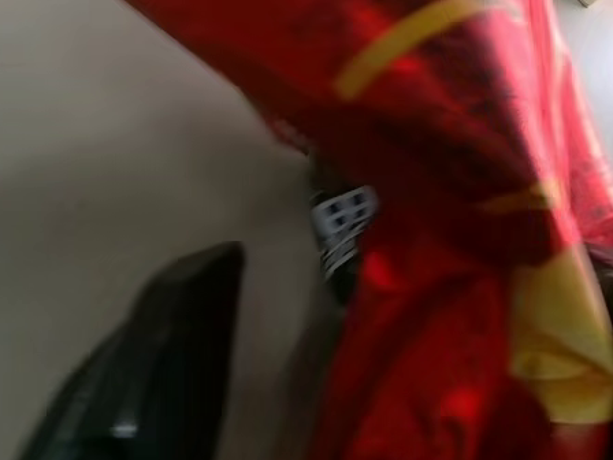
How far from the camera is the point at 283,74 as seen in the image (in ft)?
0.230

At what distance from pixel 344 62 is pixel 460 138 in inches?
0.67

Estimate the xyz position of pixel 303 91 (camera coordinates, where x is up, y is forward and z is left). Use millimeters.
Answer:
(18, 70, 0)

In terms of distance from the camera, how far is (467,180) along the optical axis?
0.206ft

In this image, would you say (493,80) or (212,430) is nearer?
(493,80)

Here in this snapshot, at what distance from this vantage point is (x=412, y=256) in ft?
0.251

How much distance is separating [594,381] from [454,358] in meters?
0.017

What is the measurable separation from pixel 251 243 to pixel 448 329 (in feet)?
0.175

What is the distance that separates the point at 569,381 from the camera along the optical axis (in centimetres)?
6.2

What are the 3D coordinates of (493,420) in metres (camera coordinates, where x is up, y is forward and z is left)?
(-0.023, 0.064, -0.023)

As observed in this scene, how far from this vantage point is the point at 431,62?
0.196 feet

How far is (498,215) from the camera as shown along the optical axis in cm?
6.4

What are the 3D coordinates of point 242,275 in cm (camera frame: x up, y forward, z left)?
(-0.9, 10.8, 1.2)

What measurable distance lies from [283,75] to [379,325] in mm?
37

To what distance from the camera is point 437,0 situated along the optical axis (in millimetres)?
60

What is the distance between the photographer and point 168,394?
0.068 metres

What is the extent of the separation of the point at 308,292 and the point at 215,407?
0.117 feet

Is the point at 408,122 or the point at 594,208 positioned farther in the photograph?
the point at 594,208

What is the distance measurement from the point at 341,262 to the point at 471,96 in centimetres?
5.4

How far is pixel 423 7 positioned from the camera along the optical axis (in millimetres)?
60
